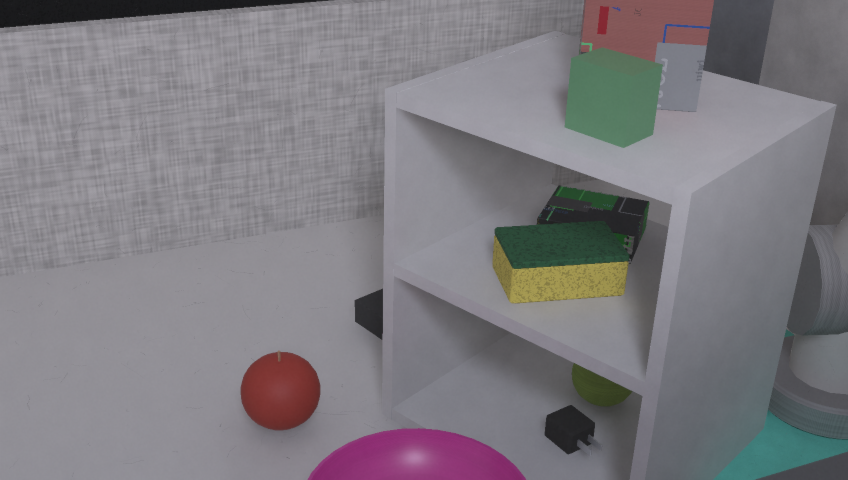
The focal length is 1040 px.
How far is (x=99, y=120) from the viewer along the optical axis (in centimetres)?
117.0

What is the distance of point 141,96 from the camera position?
1.177 meters

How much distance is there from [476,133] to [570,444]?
30.7cm

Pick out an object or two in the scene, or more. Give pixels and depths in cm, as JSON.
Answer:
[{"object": "plug", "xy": [571, 430], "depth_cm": 92.1}, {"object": "sponge", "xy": [559, 261], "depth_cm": 84.2}]

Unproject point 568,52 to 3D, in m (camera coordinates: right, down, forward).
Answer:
(0.131, -0.170, 0.942)

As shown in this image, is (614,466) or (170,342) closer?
(614,466)

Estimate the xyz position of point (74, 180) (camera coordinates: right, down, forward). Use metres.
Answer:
(-0.399, -0.068, 1.190)

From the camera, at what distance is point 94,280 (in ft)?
3.955

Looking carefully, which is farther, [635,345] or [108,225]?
[108,225]

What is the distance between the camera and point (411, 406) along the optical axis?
0.987m

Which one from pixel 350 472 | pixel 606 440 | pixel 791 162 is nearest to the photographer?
pixel 791 162

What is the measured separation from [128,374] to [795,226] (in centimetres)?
64.8

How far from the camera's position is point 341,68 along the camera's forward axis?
4.129 ft

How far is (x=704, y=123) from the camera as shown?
795mm

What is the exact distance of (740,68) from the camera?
12.548 feet

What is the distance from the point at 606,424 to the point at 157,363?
0.454m

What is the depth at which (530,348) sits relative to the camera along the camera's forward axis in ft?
3.542

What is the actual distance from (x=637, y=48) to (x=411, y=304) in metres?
0.310
